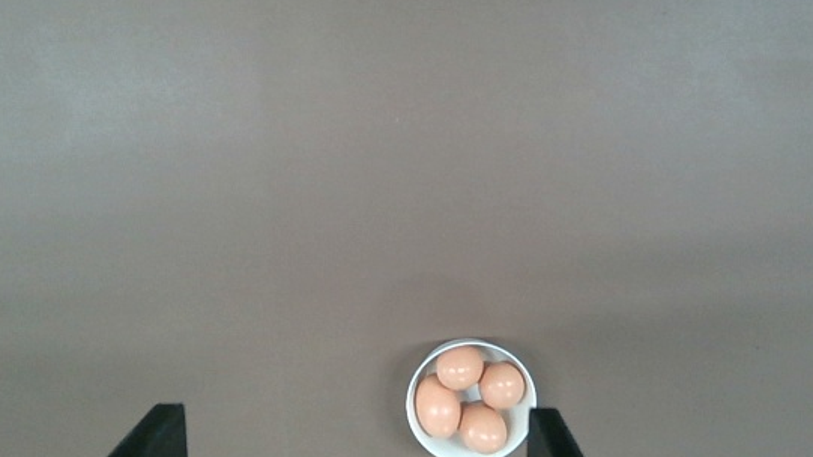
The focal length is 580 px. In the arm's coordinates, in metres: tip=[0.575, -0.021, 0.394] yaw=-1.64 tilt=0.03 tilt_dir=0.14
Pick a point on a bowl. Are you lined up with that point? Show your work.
Bowl: at (442, 451)
Going straight down, the gripper lands at: (388, 237)
Offset right in the picture ≈ 0.048 m
Offset up in the picture ≈ -0.195 m
Picture right, in the arm's axes = (cos(yaw), sin(yaw)) = (cos(-1.64), sin(-1.64)) = (-0.069, -0.998)
Picture up, in the arm's axes = (-sin(yaw), cos(yaw)) = (0.998, -0.069)
Move = offset right · picture right + offset up · picture up = 0.048 · (-0.069, -0.998) + (-0.195) · (0.998, -0.069) = (-0.198, -0.034) m
New position = tip + move = (0.575, -0.021) + (-0.198, -0.034) = (0.377, -0.055) m
Length of the move = √((-0.198)² + (-0.034)²) = 0.201 m
Lined up (within 0.02 m)? 0.201 ≥ 0.02, so no
